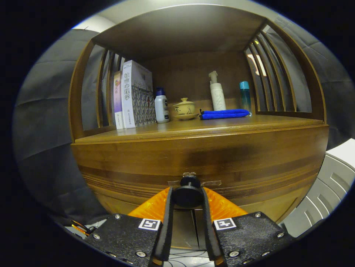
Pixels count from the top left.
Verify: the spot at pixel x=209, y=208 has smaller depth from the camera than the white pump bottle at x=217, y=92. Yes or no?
yes
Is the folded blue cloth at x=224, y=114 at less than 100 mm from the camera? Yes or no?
no
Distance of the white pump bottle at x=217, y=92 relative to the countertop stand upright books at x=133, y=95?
The distance is about 270 mm.
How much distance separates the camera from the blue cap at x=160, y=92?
The camera is 376 mm from the blue cap at x=160, y=92.
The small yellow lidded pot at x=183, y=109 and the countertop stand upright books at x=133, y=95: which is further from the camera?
That's the small yellow lidded pot.
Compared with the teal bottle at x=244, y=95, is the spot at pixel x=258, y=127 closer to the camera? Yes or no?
yes
